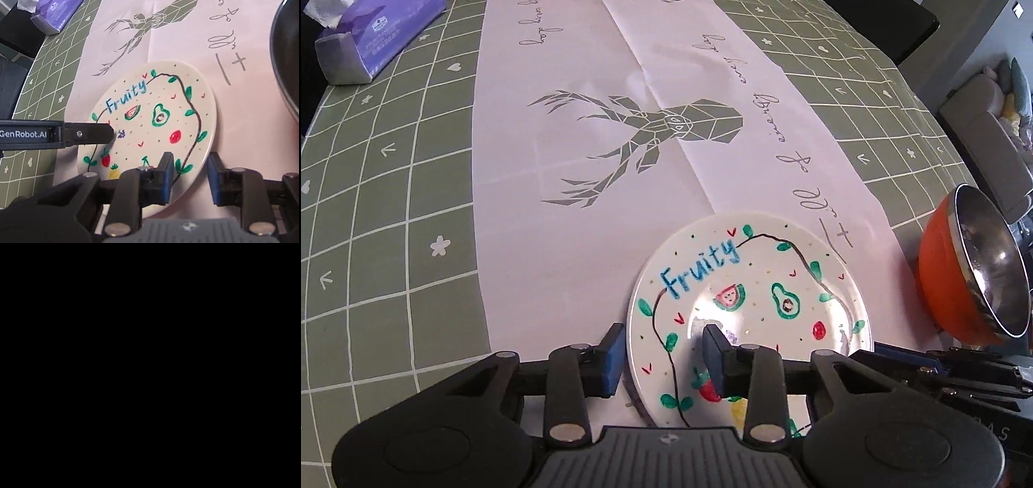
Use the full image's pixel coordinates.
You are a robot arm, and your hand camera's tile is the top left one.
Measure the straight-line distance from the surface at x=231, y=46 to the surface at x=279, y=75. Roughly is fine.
~5in
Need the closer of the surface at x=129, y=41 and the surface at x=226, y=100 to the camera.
the surface at x=226, y=100
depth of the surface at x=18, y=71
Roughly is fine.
~21in
